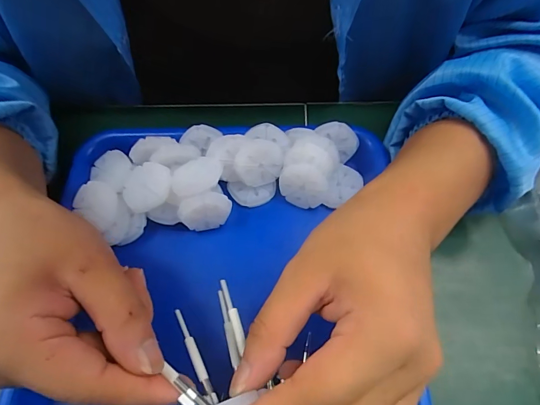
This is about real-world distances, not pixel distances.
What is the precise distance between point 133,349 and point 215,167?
139mm

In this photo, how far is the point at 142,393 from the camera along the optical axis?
16.9cm

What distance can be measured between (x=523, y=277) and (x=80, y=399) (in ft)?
0.938

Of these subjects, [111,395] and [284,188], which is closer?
[111,395]

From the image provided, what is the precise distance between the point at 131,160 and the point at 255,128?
0.100 metres

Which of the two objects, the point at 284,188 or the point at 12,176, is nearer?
the point at 12,176

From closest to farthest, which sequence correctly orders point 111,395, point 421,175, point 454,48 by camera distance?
point 111,395, point 421,175, point 454,48

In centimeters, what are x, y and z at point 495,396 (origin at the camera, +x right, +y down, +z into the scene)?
(14.2, 12.2, 23.6)

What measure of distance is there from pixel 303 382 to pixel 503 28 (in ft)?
0.876

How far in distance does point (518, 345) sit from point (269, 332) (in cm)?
18.2

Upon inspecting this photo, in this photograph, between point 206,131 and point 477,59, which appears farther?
point 206,131

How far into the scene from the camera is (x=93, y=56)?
0.306m

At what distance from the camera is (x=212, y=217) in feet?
0.913

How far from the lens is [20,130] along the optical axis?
0.277m

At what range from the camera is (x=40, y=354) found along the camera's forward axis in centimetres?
15.2

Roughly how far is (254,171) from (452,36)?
0.176 meters

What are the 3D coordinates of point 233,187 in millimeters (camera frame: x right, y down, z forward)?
(-29, -12, 298)

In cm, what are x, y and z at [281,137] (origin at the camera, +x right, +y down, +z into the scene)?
(0.9, -5.0, 28.7)

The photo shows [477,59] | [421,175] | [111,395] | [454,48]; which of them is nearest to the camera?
[111,395]

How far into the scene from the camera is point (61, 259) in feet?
0.584

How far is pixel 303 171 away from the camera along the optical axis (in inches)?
10.96

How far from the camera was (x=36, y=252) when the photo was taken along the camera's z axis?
0.176m

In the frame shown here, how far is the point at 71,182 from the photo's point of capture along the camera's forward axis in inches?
11.44
